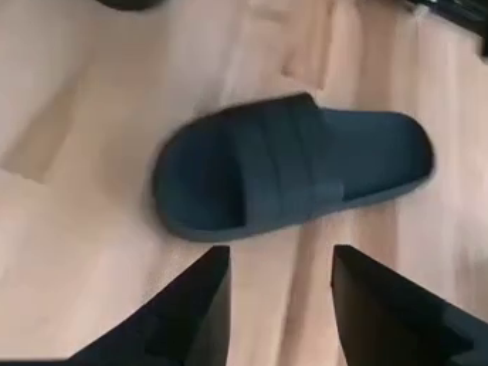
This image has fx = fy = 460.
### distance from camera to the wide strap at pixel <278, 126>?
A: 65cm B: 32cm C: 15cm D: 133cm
B: 32cm

